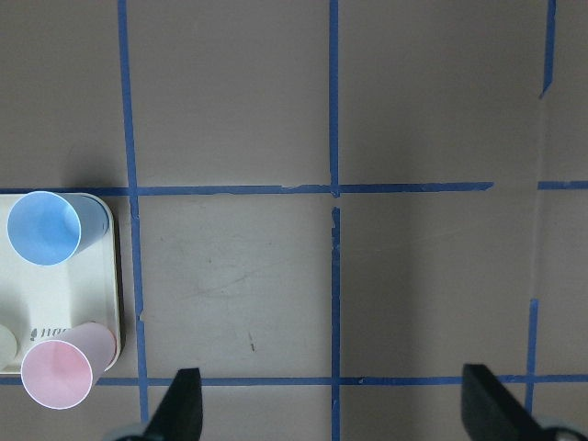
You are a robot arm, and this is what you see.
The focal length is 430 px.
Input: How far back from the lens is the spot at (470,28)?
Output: About 18.8 inches.
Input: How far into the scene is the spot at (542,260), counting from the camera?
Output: About 20.0 inches.
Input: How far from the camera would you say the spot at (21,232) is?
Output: About 17.3 inches.
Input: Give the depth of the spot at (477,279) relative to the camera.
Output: About 20.2 inches.
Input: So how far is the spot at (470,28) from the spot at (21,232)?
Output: About 21.0 inches.
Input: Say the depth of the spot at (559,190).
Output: About 19.6 inches.
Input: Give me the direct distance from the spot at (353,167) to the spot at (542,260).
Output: About 10.0 inches.
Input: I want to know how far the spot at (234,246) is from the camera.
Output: About 20.2 inches.
